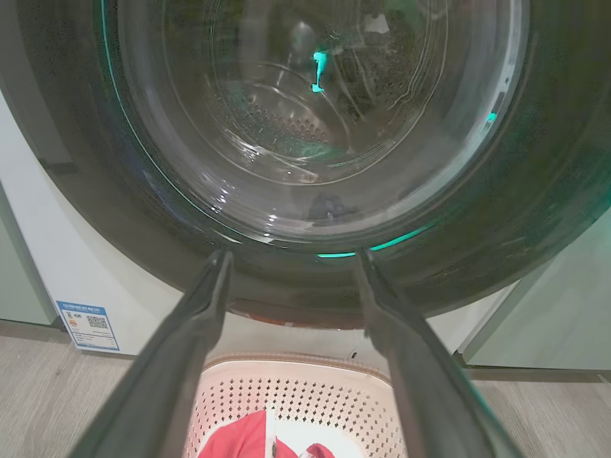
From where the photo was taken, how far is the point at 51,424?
0.436m

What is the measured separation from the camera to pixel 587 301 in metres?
0.440

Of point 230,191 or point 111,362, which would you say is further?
point 111,362

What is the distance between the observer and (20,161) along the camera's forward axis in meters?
0.296

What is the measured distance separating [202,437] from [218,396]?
0.206 ft

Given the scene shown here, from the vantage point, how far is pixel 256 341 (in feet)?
1.548

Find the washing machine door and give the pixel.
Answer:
(564, 159)

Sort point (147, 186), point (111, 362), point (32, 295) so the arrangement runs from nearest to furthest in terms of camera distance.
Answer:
1. point (147, 186)
2. point (32, 295)
3. point (111, 362)

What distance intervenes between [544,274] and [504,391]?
0.328 meters

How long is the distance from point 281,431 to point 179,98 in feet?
1.510

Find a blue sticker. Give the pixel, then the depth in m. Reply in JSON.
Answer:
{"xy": [88, 326], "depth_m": 0.460}

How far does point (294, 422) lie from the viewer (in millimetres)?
470

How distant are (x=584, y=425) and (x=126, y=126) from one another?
0.864 m

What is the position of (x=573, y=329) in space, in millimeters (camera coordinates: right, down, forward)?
(416, 156, 481)

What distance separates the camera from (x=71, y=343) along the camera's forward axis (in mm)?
541

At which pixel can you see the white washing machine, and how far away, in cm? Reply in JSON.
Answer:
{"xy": [56, 242], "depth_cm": 35.9}

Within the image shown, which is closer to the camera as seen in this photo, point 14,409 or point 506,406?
point 14,409

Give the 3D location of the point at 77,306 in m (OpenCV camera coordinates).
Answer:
(-0.319, 0.110, 0.431)

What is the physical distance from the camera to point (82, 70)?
0.230 meters

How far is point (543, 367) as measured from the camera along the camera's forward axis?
54.8 cm
